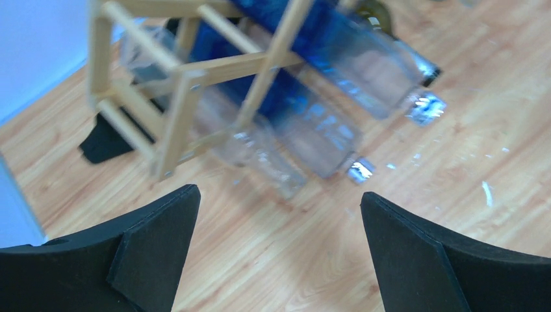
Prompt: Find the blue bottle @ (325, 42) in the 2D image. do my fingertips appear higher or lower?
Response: Lower

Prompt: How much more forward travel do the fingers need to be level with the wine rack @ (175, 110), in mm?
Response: Approx. 89 mm

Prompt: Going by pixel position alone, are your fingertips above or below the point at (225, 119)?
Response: Below

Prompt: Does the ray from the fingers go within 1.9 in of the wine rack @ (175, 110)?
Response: Nope

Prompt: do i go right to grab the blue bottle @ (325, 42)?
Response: Yep

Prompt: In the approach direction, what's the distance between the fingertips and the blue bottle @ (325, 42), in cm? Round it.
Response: Approx. 20 cm

